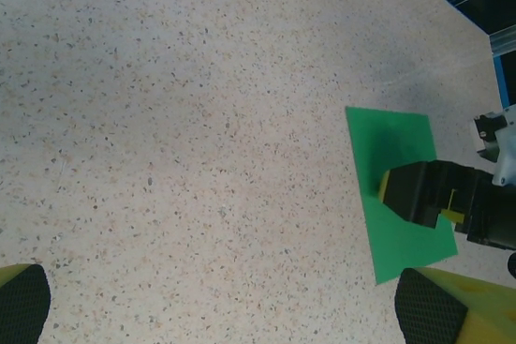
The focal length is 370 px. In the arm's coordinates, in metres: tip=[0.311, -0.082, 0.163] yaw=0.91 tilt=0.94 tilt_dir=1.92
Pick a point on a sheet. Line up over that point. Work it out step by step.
Sheet: pixel (390, 141)
Spot straight below the gripper: (70, 266)
Offset right in the image ≈ 0.356 m
Offset up in the image ≈ 0.142 m
Image right, in the arm's axes = (cos(yaw), sin(yaw)) = (cos(0.91), sin(0.91)) = (0.614, 0.790)
Image up, in the arm's axes = (-sin(yaw), cos(yaw)) = (-0.790, 0.614)
Move = offset right × image right + offset up × image up = 0.356 × (0.614, 0.790) + 0.142 × (-0.790, 0.614) = (0.106, 0.368) m
Target = tip + move = (0.311, -0.082) + (0.106, 0.368) = (0.417, 0.286) m
Distance to move = √(0.106² + 0.368²) = 0.383 m
Lined up to begin with (within 0.02 m)? 0.383 ≥ 0.02, so no
